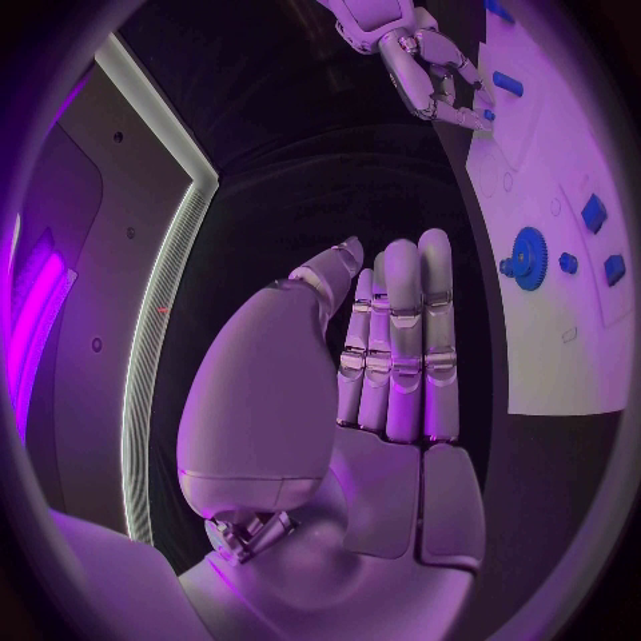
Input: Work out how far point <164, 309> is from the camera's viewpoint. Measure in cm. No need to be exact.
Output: 103 centimeters
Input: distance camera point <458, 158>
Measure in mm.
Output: 304 millimeters
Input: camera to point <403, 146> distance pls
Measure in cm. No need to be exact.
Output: 72 centimeters
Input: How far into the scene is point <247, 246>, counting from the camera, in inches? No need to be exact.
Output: 35 inches
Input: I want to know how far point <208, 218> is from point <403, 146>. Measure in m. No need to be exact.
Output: 1.38 meters
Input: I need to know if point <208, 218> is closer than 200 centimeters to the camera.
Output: yes
